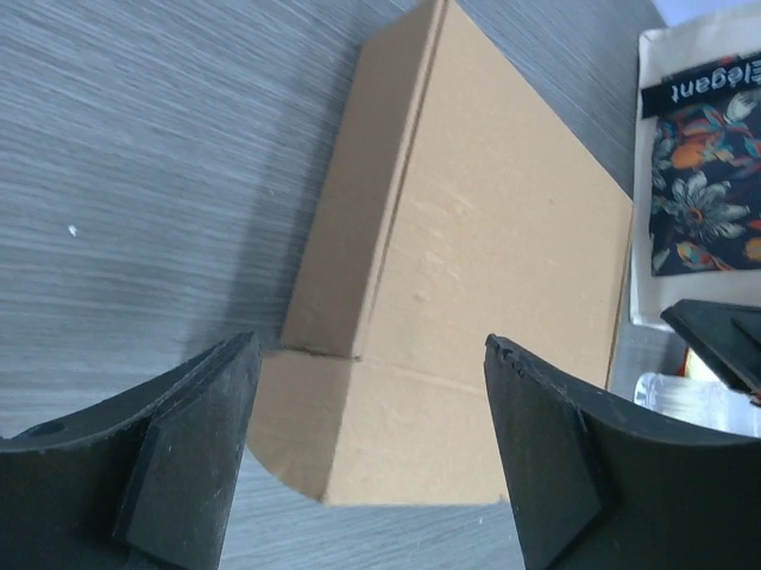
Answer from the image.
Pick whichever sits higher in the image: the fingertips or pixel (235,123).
Pixel (235,123).

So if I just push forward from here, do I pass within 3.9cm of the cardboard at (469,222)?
No.

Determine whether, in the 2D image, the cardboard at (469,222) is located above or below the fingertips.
Above.

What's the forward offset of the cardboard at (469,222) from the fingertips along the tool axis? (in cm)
9.7cm.

